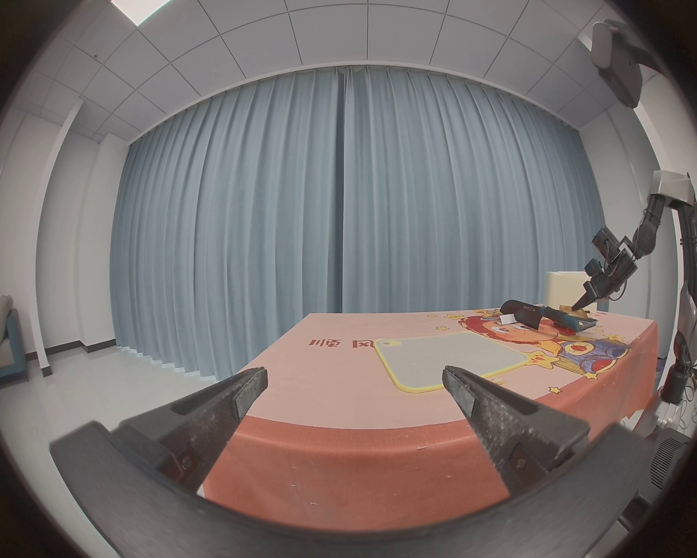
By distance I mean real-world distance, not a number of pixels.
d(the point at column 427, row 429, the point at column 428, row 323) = 0.44 metres.
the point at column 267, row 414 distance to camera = 0.17 metres.
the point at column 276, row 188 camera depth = 1.23 metres.
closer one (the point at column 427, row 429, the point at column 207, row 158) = The point at column 427, row 429.
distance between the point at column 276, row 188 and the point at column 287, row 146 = 0.38 metres.
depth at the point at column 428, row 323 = 0.54 metres.
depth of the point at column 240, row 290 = 1.28 metres.
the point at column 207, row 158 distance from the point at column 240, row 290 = 1.25 metres.
